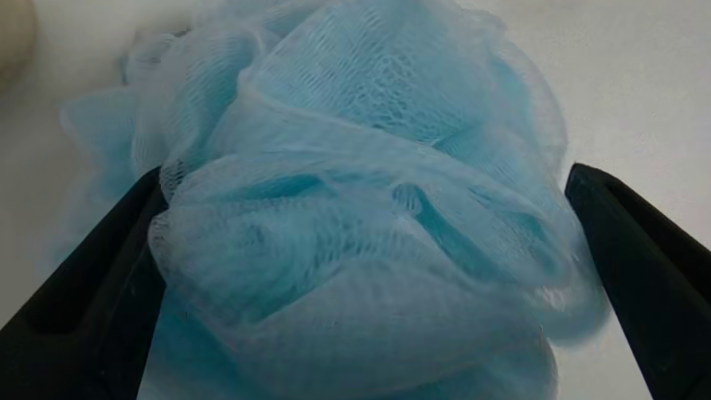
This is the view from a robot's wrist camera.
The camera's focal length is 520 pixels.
the spot at <4, 390> distance to camera = 64 mm
lens-to-spot at <650, 198> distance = 202 mm
deeper object, the spot at <603, 370> vs the spot at <103, 319> = The spot at <603, 370>
Euclidean the spot at <103, 319>–the spot at <695, 39> = 222 mm
viewer distance to the spot at <695, 39> = 198 mm
the spot at <678, 9> / the spot at <4, 390> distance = 235 mm
the spot at <521, 8> ↔ the spot at <650, 198> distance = 89 mm
depth at the spot at <678, 9> = 197 mm
